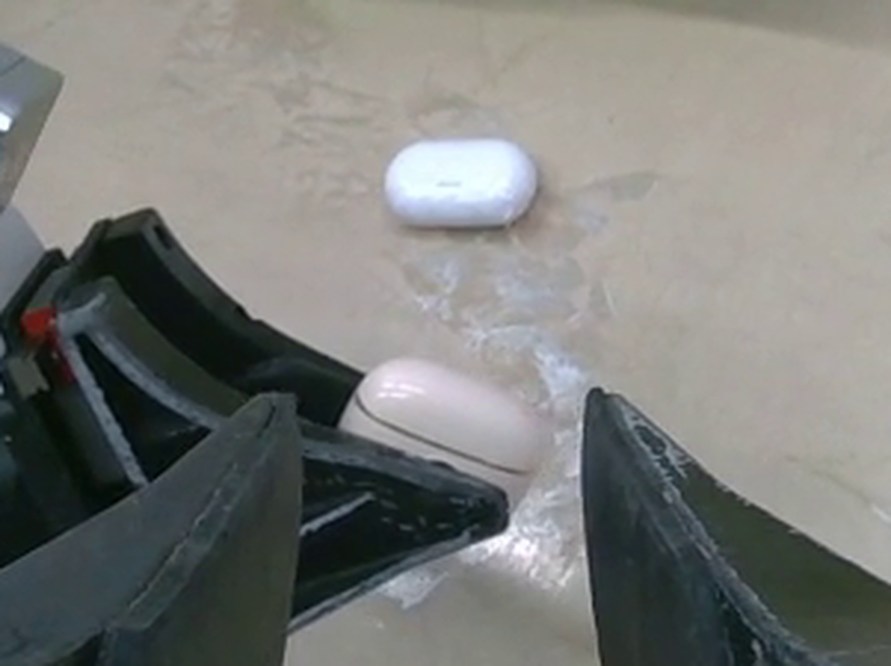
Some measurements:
The span of the white capsule located at <466, 185> along its longest direction is 6.6cm.
The span of the white capsule located at <466, 185> from edge to edge is 3.7cm.
Relative to the camera, the white capsule located at <466, 185> sits at a depth of 49.4cm.
